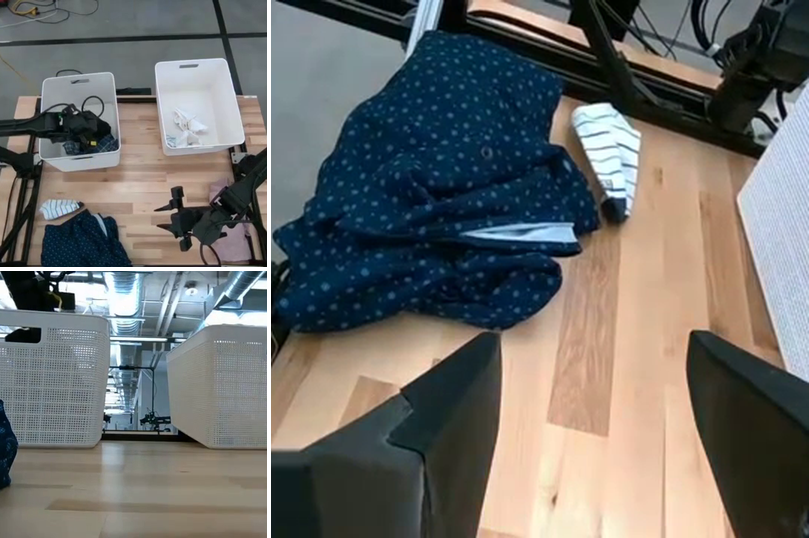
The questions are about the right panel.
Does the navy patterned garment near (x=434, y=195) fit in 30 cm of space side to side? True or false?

True

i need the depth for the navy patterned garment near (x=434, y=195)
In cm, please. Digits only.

36.3

